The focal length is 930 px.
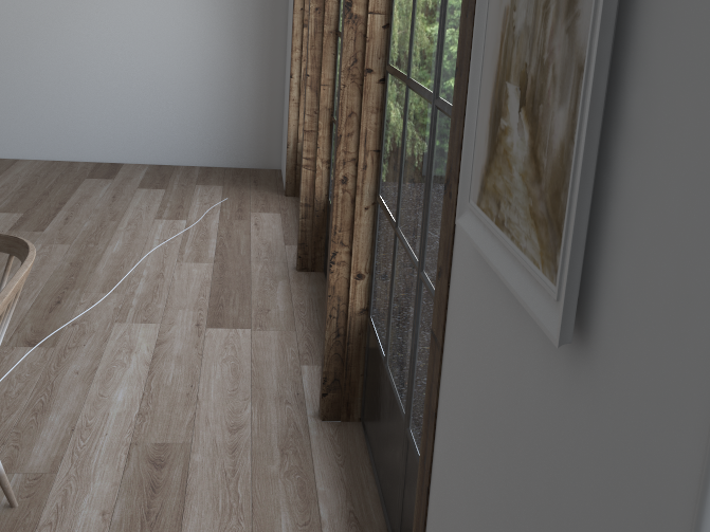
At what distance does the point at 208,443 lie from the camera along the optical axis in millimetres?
3180

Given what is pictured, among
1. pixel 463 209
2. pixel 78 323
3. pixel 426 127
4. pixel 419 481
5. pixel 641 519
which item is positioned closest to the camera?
pixel 641 519

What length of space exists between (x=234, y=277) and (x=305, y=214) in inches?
19.9

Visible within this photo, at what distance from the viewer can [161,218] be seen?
19.5 feet

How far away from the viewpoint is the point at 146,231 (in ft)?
18.5

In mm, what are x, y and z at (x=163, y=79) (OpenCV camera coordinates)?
(-1510, -1465, 7341)

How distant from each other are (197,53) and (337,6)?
9.52 ft

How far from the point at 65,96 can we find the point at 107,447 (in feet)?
15.9

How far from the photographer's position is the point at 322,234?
502 centimetres

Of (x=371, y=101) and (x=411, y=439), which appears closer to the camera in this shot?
(x=411, y=439)

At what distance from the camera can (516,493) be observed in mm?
1030

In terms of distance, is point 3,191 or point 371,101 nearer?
point 371,101

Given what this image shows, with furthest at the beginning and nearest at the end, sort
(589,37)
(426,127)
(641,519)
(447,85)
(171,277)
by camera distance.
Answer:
(171,277), (426,127), (447,85), (589,37), (641,519)

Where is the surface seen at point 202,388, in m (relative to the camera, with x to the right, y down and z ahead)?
(-0.58, 0.47, 3.59)

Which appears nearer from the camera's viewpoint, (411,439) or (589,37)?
(589,37)

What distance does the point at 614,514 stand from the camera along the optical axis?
2.51ft

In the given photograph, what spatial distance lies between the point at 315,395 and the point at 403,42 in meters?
1.47

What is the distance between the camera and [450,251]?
1374mm

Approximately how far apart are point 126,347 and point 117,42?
3.99m

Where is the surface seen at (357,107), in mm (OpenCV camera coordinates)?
(5, -524, 3073)

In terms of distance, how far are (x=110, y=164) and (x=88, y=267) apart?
8.83 ft

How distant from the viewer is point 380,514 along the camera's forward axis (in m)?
2.83

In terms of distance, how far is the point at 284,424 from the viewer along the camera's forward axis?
11.0 feet
